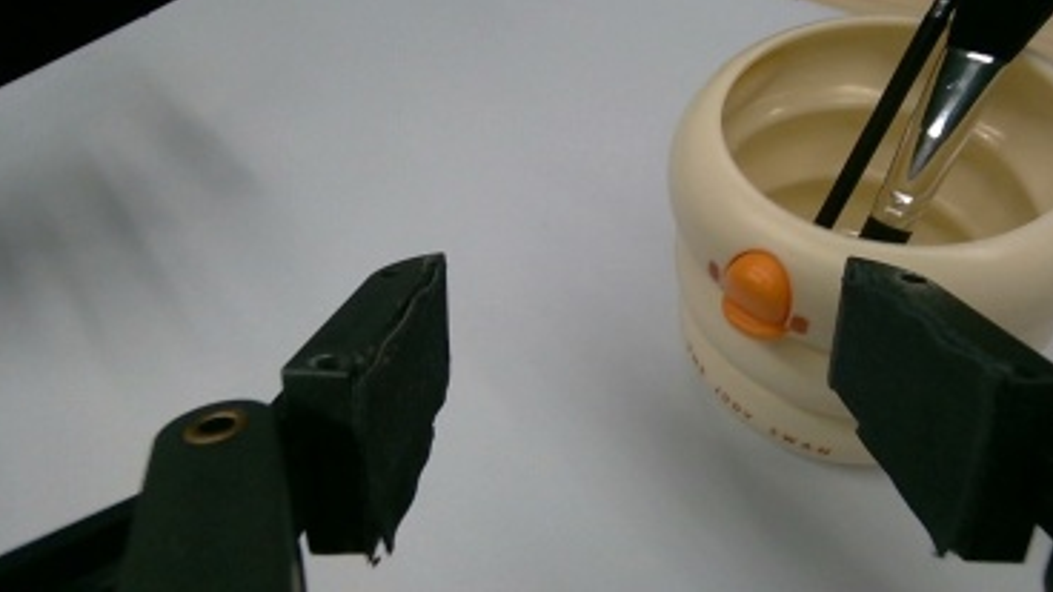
Does the orange button fit in 3cm of space side to side?
yes
how far apart the orange button at x=756, y=278 and the cream ridged cup at x=1020, y=235
(Unit: cm) Leave out the unit.
5
